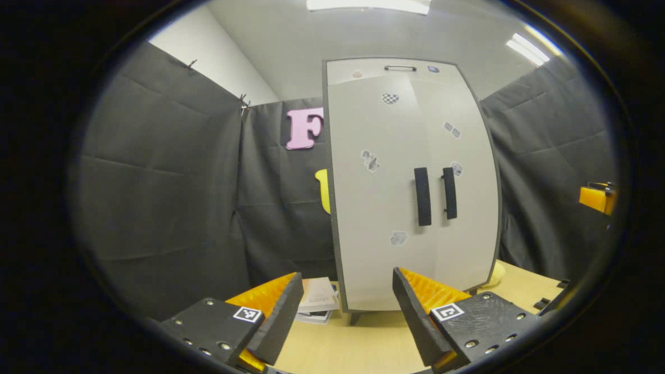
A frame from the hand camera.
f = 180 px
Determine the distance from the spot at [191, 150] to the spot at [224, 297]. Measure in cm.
90.7 centimetres
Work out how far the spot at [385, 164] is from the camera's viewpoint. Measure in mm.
415 millimetres
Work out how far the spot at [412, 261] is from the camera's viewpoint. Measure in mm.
392 millimetres
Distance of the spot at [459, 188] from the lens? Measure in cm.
37.8 centimetres
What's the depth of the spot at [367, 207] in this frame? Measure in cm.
42.3 centimetres
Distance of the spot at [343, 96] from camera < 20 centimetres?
nope
